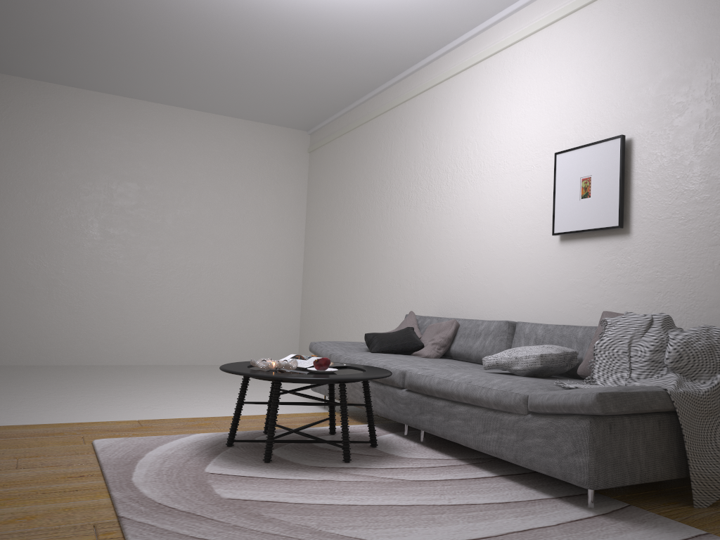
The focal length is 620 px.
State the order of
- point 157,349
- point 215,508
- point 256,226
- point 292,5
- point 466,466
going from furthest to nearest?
point 256,226, point 157,349, point 292,5, point 466,466, point 215,508

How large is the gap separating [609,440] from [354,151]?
5.40 m

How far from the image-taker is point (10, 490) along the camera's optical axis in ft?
8.12

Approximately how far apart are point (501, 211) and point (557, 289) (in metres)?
0.88

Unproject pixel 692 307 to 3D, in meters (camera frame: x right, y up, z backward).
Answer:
(1.68, -0.20, -3.39)

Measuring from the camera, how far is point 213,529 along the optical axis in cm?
212

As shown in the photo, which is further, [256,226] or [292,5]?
[256,226]

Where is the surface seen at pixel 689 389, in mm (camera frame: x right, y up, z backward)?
(1338, -524, -2736)

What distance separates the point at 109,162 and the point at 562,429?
21.5ft

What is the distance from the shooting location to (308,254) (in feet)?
27.6

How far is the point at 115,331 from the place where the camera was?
738 centimetres

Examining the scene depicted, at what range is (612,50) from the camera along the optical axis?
13.2ft

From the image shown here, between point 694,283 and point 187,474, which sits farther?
point 694,283

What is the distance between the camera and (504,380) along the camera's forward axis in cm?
315

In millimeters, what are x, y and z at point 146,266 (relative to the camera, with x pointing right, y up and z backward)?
(-2895, 47, -7567)

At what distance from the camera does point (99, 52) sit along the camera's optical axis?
6178mm

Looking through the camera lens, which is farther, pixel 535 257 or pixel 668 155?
pixel 535 257

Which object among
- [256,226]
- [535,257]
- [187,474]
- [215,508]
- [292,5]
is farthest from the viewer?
[256,226]

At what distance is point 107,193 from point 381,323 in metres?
3.68

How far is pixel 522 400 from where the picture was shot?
9.29 feet

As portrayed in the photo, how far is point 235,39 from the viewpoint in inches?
225

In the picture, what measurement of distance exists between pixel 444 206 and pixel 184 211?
12.4 feet

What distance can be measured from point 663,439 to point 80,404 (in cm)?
393
